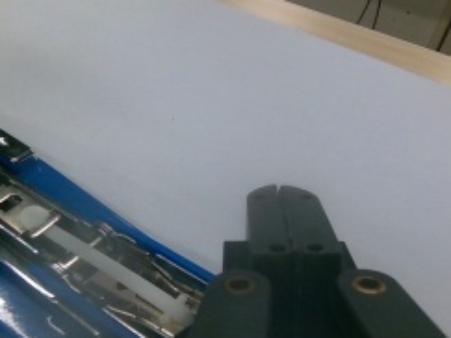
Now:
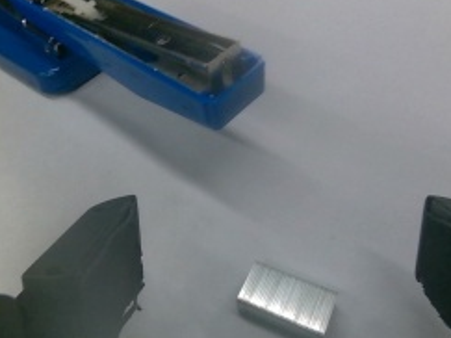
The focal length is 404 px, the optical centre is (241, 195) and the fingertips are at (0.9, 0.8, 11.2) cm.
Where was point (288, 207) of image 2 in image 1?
out of view
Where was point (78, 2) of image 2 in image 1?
[163, 299]
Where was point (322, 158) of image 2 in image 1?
out of view
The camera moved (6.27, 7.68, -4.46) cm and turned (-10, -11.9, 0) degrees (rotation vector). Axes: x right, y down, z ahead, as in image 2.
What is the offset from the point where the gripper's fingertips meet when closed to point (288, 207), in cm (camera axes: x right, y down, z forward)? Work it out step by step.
In image 1: out of view, so can't triangulate
Depth by eye ≈ 12.9 cm
Right of the camera = (x - centre x) · depth / focal length = (288 - 241) · 12.9 / 404 = 1.5 cm
Down from the camera = (y - centre y) · depth / focal length = (207 - 195) · 12.9 / 404 = 0.4 cm
From the fingertips = (right, down, depth) - fingertips = (1.5, 0.4, 12.9) - (0.9, 0.8, 11.2) = (0.6, -0.4, 1.7) cm
Is that point where the fingertips would close? no
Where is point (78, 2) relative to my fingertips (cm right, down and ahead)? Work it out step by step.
In image 1: (163, 299)
Lens distortion: small
Corrected for the turn = (163, 299) rotated by (10, 11.9, 0) degrees = (249, 225)
Disparity in y = 225 - 2 = 223 px
Pixels from centre = 225 - 195 = 30 px
Depth = (focal length · move down - pixels from centre · move ahead) / disparity = (404 · 7.68 - 30 · (-4.46)) / 223 = (3102.72 - (-133.8)) / 223 = 3236.52 / 223 = 14.5 cm
Right of the camera = (x - centre x) · depth / focal length = (78 - 241) · 14.5 / 404 = -5.9 cm
Down from the camera = (y - centre y) · depth / focal length = (2 - 195) · 14.5 / 404 = -6.9 cm
From the fingertips = (right, down, depth) - fingertips = (-5.9, -6.9, 14.5) - (0.9, 0.8, 11.2) = (-6.8, -7.7, 3.3) cm
Is that point where the fingertips would close? no
